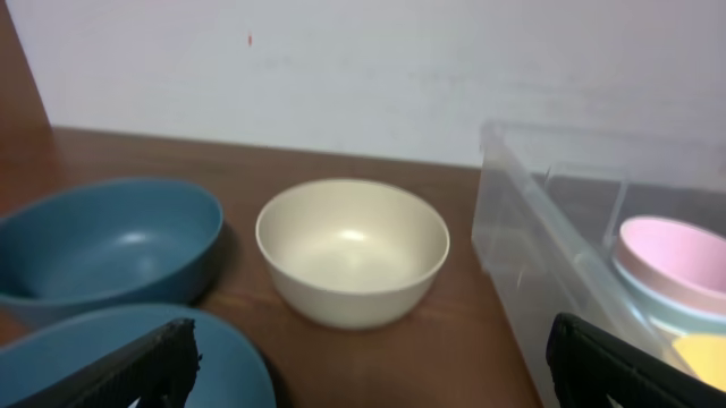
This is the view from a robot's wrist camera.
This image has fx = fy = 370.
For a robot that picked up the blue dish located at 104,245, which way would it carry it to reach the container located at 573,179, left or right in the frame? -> right
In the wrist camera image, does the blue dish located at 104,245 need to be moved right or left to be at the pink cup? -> right
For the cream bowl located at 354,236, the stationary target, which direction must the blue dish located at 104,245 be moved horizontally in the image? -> right
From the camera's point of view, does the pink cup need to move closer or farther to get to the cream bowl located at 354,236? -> farther
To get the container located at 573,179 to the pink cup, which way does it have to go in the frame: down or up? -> down
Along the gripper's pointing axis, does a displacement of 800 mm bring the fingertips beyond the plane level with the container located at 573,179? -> yes
